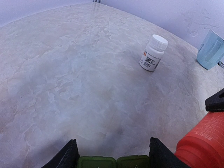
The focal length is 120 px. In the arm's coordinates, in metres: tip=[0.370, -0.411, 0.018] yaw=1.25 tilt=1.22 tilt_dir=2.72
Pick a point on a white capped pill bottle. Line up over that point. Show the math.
White capped pill bottle: at (153, 52)
Where the gripper would land: (108, 150)
Offset right in the picture ≈ 0.063 m
Offset up in the picture ≈ 0.136 m
Picture right, in the arm's axes = (cos(yaw), sin(yaw)) = (cos(1.25), sin(1.25)) = (0.315, 0.949)
Picture up, in the arm's axes = (-sin(yaw), cos(yaw)) = (-0.949, 0.315)
Move = offset right * picture right + offset up * picture up = 0.063 * (0.315, 0.949) + 0.136 * (-0.949, 0.315) = (-0.109, 0.103) m
Goal = tip + move = (0.370, -0.411) + (-0.109, 0.103) = (0.261, -0.308) m
Length of the move = sqrt((-0.109)^2 + 0.103^2) = 0.150 m
Lined up to begin with (within 0.02 m)? 0.150 >= 0.02, so no
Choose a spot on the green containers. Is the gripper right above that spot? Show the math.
Green containers: at (113, 162)
Where the gripper would land: (108, 150)
Offset right in the picture ≈ -0.003 m
Offset up in the picture ≈ -0.017 m
Picture right, in the arm's axes = (cos(yaw), sin(yaw)) = (cos(1.25), sin(1.25)) = (0.315, 0.949)
Picture up, in the arm's axes = (-sin(yaw), cos(yaw)) = (-0.949, 0.315)
Move = offset right * picture right + offset up * picture up = -0.003 * (0.315, 0.949) + (-0.017) * (-0.949, 0.315) = (0.015, -0.008) m
Goal = tip + move = (0.370, -0.411) + (0.015, -0.008) = (0.385, -0.419) m
Length of the move = sqrt(0.015^2 + (-0.008)^2) = 0.017 m
Lined up (within 0.02 m)? 0.017 < 0.02, so yes
